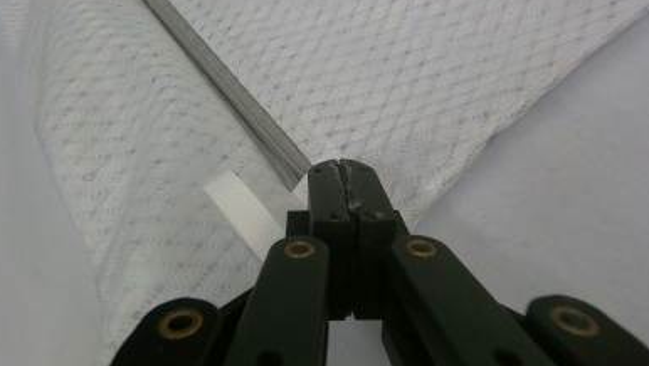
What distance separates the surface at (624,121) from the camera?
4.3 inches
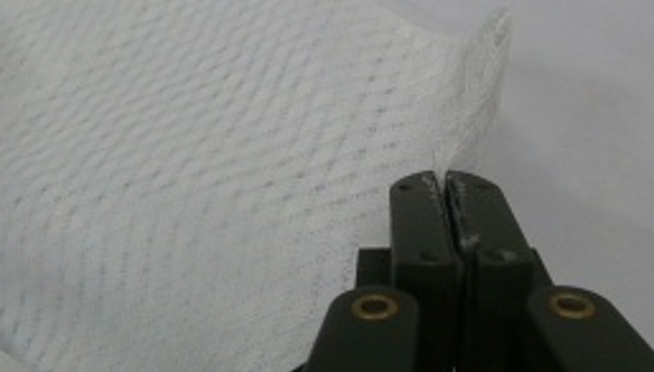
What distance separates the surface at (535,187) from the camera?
5.3 inches
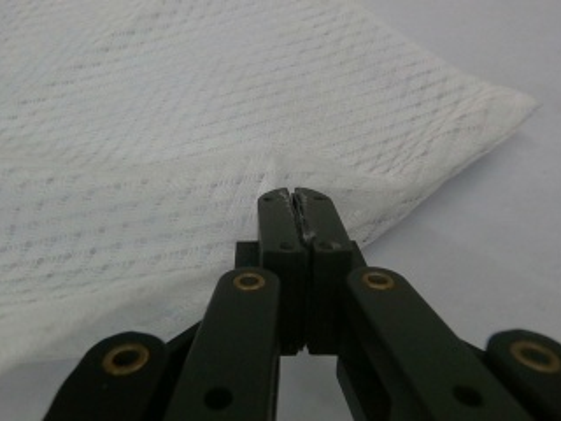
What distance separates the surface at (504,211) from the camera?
5.9 inches
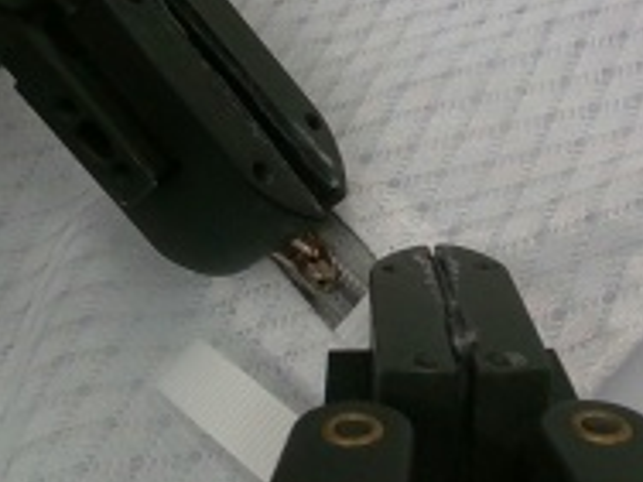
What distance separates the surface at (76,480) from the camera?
4.5 inches
